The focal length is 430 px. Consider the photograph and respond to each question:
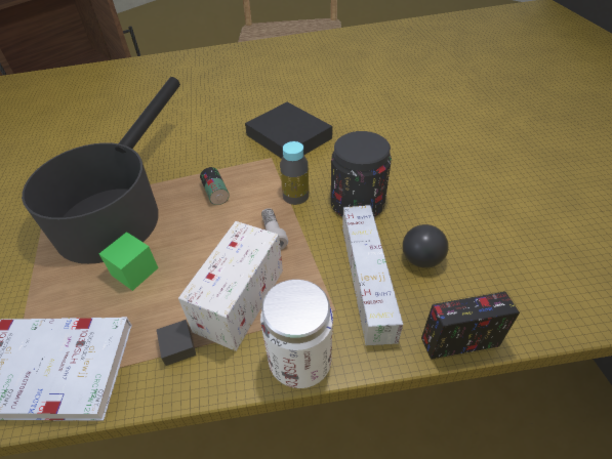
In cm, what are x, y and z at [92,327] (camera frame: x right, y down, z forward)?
(-26.2, 12.0, 50.2)

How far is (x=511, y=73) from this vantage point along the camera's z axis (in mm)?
932

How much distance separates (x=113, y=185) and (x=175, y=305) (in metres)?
0.281

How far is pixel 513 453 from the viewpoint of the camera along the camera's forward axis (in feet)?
3.631

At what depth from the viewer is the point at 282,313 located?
407 millimetres

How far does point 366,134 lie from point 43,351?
499 mm

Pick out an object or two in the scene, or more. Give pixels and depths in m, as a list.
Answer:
- box [371,278]: 0.518 m
- cube [129,260]: 0.537 m
- bottle [294,173]: 0.626 m
- pot [94,189]: 0.691 m

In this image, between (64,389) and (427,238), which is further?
(427,238)

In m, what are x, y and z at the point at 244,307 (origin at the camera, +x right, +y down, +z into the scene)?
(-0.072, 0.090, 0.487)

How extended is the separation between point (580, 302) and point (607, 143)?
0.357 m

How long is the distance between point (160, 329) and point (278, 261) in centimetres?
16.7

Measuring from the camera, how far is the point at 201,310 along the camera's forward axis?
461 millimetres

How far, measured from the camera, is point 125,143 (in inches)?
25.21

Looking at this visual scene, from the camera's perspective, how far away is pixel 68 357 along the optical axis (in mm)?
476

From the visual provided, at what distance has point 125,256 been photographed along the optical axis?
1.780 feet

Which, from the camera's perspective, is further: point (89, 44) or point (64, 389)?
point (89, 44)

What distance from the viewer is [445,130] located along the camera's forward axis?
79.7 centimetres

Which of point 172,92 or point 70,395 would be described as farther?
point 172,92
